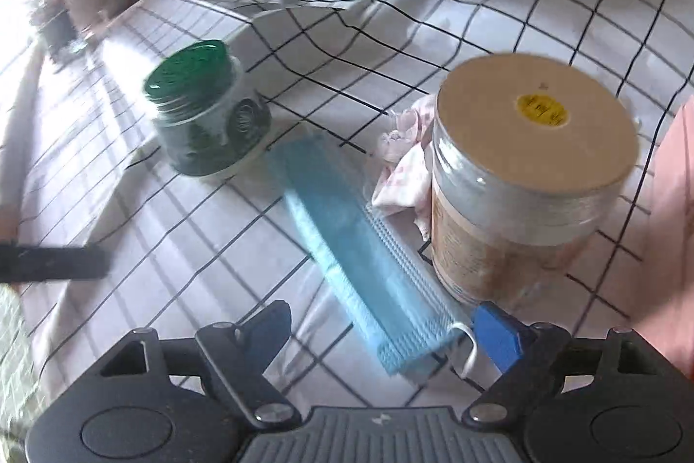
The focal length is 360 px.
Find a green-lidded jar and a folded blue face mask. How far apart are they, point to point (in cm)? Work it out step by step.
Green-lidded jar: at (207, 111), depth ≈ 19.5 cm
Folded blue face mask: at (358, 253), depth ≈ 19.6 cm
Gap in the image plane ≈ 12.6 cm
Depth gap = 19.6 - 19.5 = 0.1 cm
Total distance = √(gap in the image plane² + depth gap²) = √(12.6² + 0.1²) = 12.6 cm
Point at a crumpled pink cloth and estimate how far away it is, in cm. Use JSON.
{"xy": [406, 165], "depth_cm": 16.9}
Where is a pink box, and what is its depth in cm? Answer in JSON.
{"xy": [679, 243], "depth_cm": 14.2}
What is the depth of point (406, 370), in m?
0.16
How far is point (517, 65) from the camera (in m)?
0.12
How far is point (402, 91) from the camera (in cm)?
27.8
